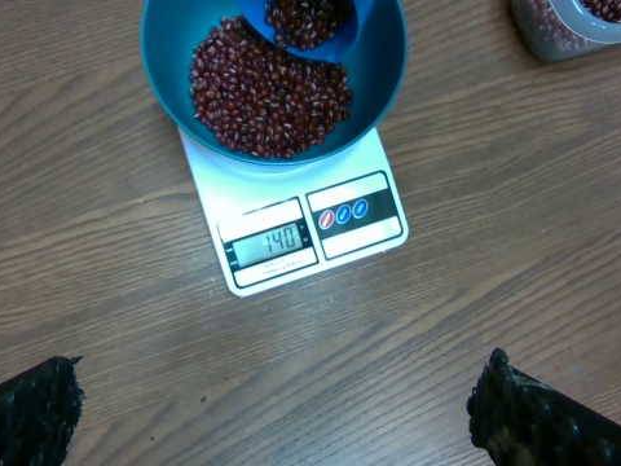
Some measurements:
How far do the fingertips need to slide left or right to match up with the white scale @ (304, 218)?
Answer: right: 0.016 m
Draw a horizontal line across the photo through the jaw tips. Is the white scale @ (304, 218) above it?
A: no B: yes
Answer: B: yes
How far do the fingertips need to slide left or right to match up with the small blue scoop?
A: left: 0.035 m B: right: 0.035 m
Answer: B: right: 0.035 m
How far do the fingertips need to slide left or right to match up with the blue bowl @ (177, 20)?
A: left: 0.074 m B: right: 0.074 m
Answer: A: left: 0.074 m
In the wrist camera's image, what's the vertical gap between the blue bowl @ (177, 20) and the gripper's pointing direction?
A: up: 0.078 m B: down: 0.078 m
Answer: A: up: 0.078 m
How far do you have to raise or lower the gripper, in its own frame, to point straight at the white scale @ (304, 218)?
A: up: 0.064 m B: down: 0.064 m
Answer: B: down: 0.064 m
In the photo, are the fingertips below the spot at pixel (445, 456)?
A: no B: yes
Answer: A: no
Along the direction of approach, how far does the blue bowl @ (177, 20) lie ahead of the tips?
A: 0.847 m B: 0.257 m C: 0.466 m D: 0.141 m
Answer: B: 0.257 m
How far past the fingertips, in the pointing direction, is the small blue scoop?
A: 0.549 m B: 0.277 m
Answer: B: 0.277 m
